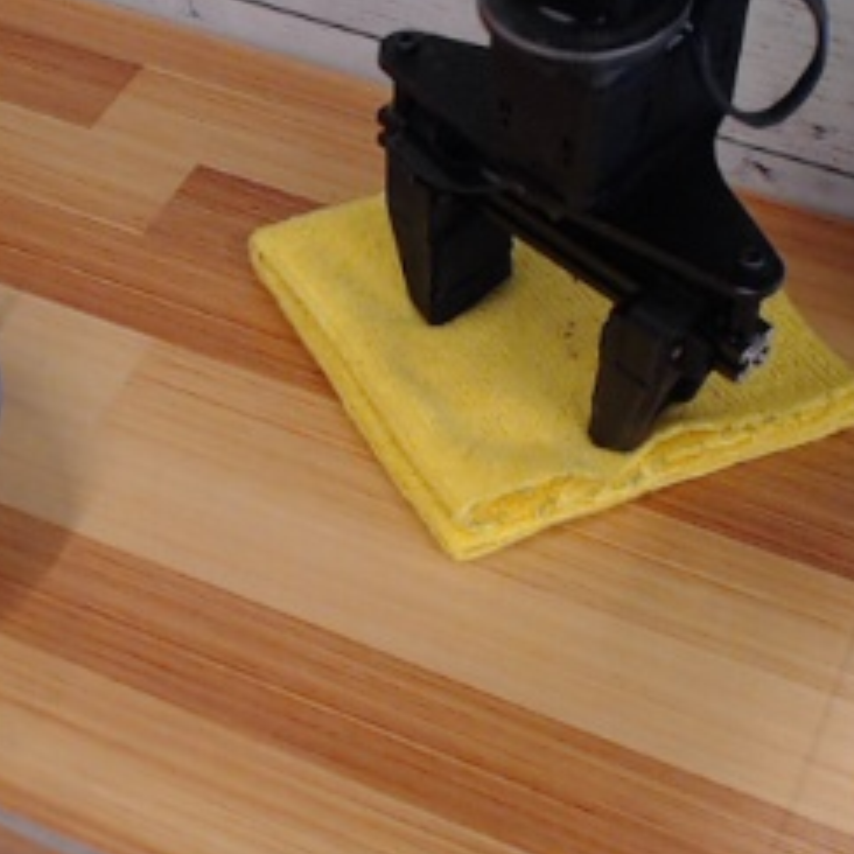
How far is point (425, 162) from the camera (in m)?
0.454
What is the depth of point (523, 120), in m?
0.417
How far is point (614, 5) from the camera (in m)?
0.381
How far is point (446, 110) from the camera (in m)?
0.442
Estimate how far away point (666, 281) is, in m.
0.422
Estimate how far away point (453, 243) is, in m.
0.471
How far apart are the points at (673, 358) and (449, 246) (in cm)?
6.8
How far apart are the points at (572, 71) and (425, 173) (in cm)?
7.1
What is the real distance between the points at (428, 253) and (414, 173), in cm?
2.1
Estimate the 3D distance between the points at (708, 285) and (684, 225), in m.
0.015
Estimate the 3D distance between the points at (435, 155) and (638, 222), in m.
0.054
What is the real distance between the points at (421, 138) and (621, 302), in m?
0.057
